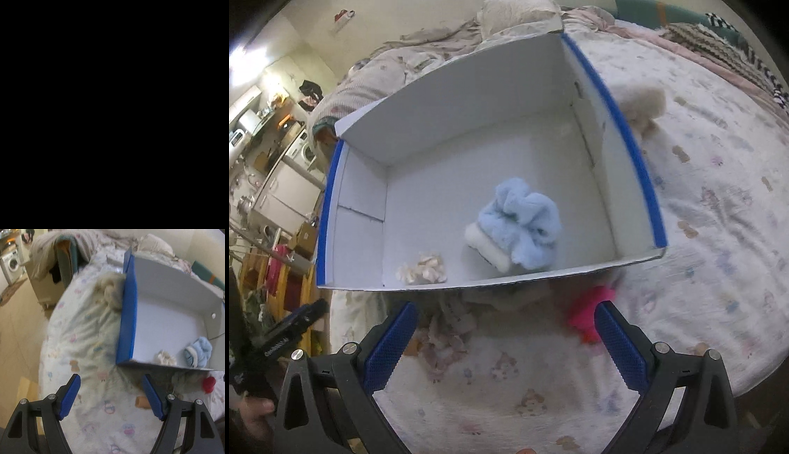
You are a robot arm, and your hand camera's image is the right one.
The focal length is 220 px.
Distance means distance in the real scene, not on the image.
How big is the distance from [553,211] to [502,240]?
0.173ft

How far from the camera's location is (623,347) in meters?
0.072

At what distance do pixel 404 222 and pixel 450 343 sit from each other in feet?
0.605

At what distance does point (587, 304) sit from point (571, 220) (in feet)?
0.307

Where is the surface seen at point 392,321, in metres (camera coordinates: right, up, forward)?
(-0.053, -0.036, 0.084)

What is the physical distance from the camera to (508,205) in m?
0.186

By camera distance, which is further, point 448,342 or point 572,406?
point 448,342

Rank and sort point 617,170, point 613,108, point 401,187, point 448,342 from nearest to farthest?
point 613,108, point 617,170, point 448,342, point 401,187

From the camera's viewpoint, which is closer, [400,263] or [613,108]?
[613,108]

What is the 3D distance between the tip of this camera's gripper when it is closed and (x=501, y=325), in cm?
9.3

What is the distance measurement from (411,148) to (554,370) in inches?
14.12

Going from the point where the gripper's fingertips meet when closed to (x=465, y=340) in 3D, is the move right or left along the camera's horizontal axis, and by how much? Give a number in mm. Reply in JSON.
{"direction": "left", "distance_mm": 47}

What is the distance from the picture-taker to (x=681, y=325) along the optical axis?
0.146 m

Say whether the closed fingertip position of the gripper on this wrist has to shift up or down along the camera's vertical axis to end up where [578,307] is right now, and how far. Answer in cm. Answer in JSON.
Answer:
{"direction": "down", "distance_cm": 2.2}

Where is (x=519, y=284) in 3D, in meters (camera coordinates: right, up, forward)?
(0.011, -0.041, 0.204)

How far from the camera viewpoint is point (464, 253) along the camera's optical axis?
25.2cm

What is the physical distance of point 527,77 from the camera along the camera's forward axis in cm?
19.6

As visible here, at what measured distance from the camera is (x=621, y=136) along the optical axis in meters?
0.110

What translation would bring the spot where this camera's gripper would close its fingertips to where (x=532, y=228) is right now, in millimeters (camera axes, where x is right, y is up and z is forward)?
(21, 49, 62)

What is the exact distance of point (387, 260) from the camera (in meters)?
0.294

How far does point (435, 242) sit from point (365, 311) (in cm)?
16.7

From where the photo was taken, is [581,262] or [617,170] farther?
[581,262]

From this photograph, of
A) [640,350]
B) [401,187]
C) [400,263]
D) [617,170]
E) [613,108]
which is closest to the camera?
[640,350]

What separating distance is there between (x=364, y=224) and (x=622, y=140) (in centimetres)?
32.9

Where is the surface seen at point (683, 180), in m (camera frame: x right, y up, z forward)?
(0.218, 0.078, 0.192)

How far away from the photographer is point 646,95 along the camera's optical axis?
0.176 metres

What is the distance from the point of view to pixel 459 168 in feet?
0.913
